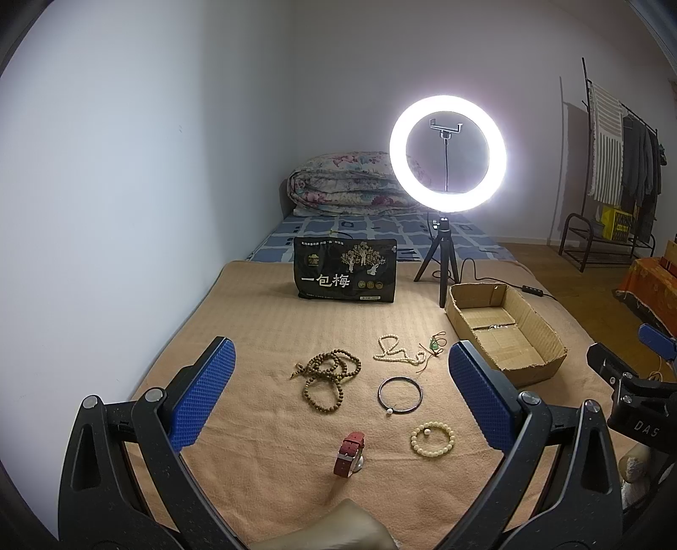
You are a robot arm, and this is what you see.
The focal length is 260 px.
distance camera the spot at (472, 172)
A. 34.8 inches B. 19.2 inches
B
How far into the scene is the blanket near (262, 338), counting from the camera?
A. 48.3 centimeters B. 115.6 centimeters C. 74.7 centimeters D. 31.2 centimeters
A
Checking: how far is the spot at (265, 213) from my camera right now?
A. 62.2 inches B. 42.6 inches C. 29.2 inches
B
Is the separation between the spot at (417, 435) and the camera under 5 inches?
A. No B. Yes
A
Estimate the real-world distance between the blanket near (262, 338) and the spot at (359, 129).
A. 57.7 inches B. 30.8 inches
A
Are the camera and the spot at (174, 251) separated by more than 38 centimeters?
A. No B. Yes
B
